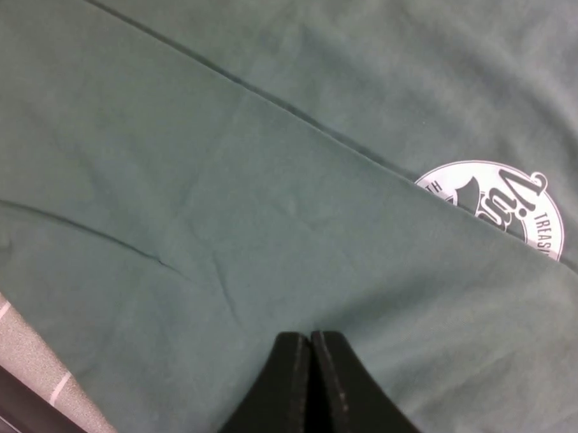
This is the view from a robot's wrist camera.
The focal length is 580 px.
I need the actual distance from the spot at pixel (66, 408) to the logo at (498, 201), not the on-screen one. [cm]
Straight line: 24.3 cm.
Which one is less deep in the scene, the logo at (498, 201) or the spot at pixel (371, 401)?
The spot at pixel (371, 401) is the nearer one.
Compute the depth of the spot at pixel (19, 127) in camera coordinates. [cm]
I'd estimate 31.2 cm.
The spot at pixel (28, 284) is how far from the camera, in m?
Depth: 0.305 m.
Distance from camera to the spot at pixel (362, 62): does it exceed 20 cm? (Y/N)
Y
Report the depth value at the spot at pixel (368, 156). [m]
Looks like 0.294 m.
